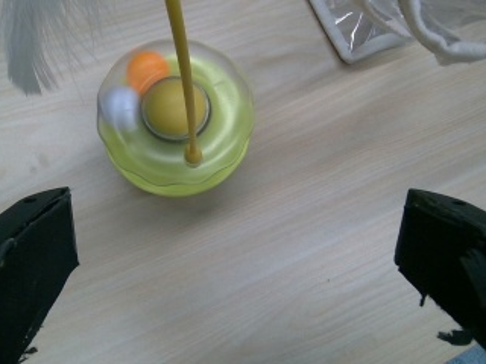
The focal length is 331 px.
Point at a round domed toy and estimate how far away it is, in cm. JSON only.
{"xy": [177, 129], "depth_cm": 17.3}
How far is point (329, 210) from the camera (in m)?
0.239
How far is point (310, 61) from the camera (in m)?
0.255
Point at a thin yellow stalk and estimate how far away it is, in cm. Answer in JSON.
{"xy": [184, 67], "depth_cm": 14.0}
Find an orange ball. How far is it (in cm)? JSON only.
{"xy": [146, 70], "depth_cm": 18.4}
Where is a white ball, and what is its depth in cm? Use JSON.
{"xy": [122, 107], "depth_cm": 17.6}
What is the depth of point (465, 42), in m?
0.132
